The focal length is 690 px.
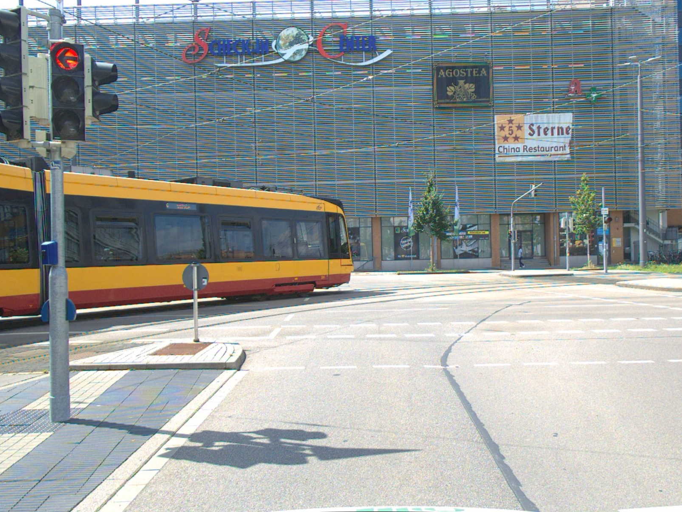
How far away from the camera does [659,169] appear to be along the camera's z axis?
59.9 m

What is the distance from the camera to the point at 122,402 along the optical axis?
7.11 metres

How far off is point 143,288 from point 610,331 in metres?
11.2

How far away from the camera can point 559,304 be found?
17658mm

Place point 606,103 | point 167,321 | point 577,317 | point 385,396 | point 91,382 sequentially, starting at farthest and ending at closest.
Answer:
point 606,103 → point 167,321 → point 577,317 → point 91,382 → point 385,396

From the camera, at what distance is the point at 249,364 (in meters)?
9.30

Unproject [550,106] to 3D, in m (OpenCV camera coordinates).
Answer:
(18.74, -12.79, 60.72)

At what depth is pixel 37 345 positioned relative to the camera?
38.9ft

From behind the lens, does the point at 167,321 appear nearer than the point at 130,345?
No

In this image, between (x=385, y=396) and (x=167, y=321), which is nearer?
(x=385, y=396)

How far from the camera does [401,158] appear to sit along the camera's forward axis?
6174 cm

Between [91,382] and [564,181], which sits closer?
[91,382]

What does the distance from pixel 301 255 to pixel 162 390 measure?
15.2 m

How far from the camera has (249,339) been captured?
1189 centimetres

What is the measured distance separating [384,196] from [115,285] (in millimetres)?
46031

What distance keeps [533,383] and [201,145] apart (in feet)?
191

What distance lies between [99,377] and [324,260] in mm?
15668

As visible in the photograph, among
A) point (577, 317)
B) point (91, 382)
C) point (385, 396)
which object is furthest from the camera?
point (577, 317)

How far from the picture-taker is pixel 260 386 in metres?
7.81

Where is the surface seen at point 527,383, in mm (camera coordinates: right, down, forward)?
(2152, 1400, 7835)

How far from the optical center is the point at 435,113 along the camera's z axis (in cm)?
6140

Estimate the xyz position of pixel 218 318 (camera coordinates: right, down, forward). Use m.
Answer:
(-2.78, 1.36, 15.83)

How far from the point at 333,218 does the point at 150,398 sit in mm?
17431
